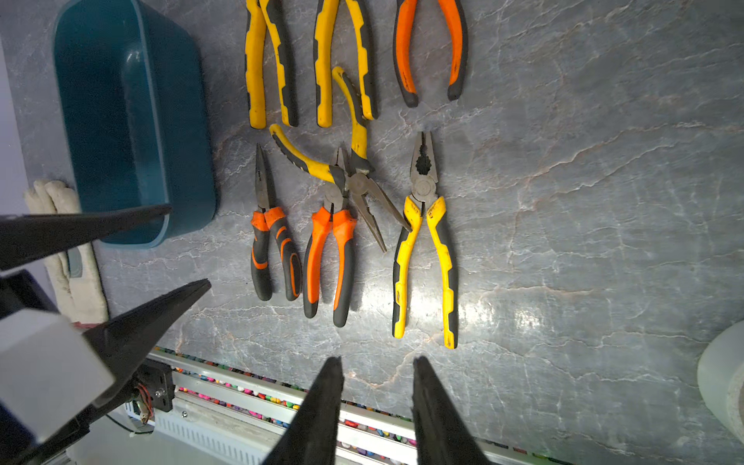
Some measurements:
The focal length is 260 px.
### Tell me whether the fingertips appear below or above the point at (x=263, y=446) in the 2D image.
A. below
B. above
B. above

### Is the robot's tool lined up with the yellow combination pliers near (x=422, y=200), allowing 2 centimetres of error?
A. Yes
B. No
B. No

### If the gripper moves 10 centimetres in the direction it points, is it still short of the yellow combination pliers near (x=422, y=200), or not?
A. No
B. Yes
B. Yes

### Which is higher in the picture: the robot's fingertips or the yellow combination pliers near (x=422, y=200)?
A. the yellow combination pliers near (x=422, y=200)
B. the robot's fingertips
A. the yellow combination pliers near (x=422, y=200)

